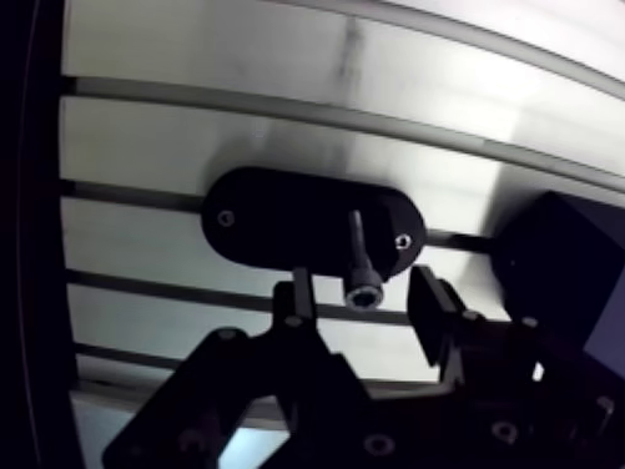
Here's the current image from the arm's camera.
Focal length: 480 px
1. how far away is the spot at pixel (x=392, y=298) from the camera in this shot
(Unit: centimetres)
Seen from the camera, the spot at pixel (x=392, y=298) lies at a depth of 25 cm.
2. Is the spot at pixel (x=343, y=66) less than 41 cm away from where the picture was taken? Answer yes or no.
yes
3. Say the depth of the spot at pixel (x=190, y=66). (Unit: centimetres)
From the viewpoint of this photo, the spot at pixel (x=190, y=66) is 19 cm away.
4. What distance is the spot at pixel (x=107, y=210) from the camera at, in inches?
The spot at pixel (x=107, y=210) has a depth from the camera of 8 in.
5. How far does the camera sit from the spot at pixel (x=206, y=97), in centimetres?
The spot at pixel (x=206, y=97) appears at a camera distance of 20 cm.
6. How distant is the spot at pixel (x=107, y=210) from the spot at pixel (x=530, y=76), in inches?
Taking depth into account, the spot at pixel (x=530, y=76) and the spot at pixel (x=107, y=210) are 8 in apart.
